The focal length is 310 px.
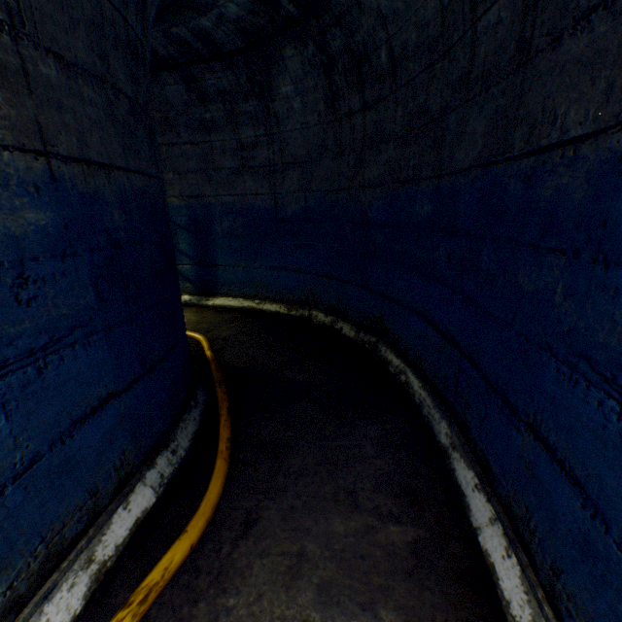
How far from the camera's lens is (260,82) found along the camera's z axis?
345cm

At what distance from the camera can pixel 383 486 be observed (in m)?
1.65

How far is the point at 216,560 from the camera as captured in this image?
1317 millimetres

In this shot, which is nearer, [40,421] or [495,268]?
[40,421]

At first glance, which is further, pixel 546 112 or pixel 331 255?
pixel 331 255

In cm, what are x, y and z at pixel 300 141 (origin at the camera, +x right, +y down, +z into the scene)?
(-12, -194, 357)

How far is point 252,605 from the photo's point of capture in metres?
1.16

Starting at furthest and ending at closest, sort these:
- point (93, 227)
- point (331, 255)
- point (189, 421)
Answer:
1. point (331, 255)
2. point (189, 421)
3. point (93, 227)

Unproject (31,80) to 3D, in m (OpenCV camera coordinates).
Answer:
(-0.90, -0.74, 1.00)

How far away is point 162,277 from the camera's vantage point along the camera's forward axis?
1.81m

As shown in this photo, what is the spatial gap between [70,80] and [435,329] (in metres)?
2.22

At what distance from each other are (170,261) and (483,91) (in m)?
1.95

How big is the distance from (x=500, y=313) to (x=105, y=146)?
184 cm

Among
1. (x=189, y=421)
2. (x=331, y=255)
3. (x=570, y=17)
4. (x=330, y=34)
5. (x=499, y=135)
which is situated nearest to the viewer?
(x=570, y=17)

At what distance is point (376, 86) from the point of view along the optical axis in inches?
103

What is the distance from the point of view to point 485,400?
1496 millimetres

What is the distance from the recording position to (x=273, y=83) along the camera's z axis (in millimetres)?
3387

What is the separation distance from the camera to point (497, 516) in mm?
1339

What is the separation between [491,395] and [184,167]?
178 inches

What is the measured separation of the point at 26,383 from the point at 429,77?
8.66ft

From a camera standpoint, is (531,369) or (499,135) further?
(499,135)

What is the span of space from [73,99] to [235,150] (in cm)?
316

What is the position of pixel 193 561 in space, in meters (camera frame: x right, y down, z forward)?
(-0.49, 1.06, 1.31)
